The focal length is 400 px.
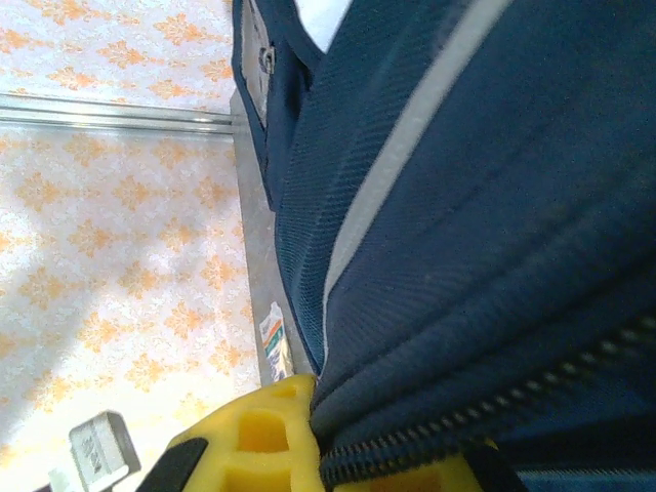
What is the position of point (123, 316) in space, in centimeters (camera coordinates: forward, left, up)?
(60.9, 31.9, -11.3)

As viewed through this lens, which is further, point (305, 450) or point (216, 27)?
point (216, 27)

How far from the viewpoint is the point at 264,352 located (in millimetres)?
580

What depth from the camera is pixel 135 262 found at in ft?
2.063

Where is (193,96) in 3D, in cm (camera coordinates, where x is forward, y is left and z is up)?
(63.2, 22.0, 23.1)

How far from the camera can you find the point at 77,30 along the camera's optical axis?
0.461 metres

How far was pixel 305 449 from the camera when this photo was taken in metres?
0.061

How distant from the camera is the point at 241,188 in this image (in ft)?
2.057

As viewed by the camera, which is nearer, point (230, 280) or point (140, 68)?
point (140, 68)

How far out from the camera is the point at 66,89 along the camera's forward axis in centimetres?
56.7

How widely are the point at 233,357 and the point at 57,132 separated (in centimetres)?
44.5

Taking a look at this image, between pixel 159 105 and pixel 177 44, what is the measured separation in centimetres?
16.0

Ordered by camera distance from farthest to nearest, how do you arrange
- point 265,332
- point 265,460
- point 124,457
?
point 265,332 → point 124,457 → point 265,460

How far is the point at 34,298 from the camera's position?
56.0 centimetres

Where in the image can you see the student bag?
(491, 206)

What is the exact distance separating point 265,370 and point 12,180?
0.455m

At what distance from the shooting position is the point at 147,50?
51.2 centimetres

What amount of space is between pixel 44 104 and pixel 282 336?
19.17 inches
